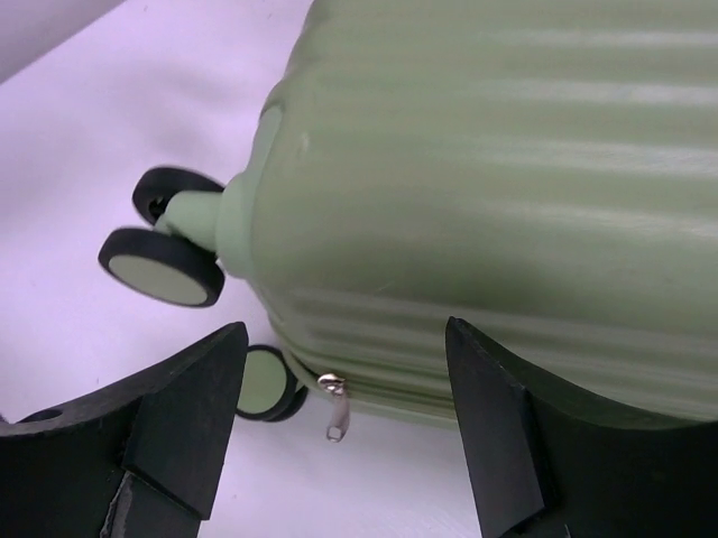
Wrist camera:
If the black wheel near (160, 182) and the luggage were packed into a tray keeping their left-to-right order from the photo, which end would the luggage go in, left or right? -> right
If tape were laid horizontally from the left edge of the picture, which would it reach using less tape, the luggage or the black wheel? -> the black wheel
